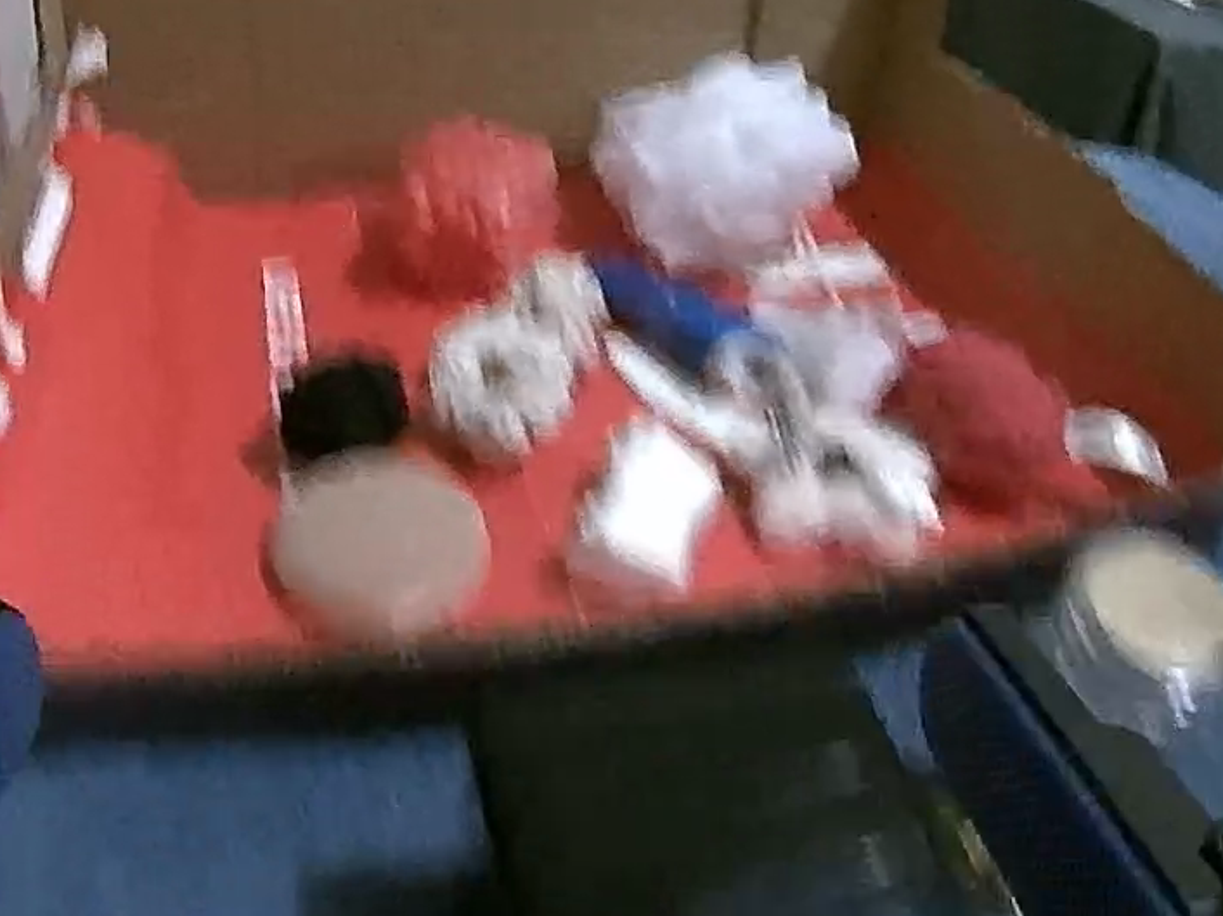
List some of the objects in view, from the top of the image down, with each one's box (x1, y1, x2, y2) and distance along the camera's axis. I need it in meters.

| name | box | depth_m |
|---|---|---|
| white plastic bag | [591, 54, 857, 272] | 0.369 |
| red yarn ball | [376, 119, 560, 303] | 0.347 |
| blue tube | [592, 255, 757, 377] | 0.332 |
| white plastic bag | [752, 298, 908, 416] | 0.318 |
| red yarn ball | [889, 329, 1109, 513] | 0.285 |
| black pom-pom | [279, 353, 409, 469] | 0.279 |
| beige round lid | [270, 448, 490, 639] | 0.258 |

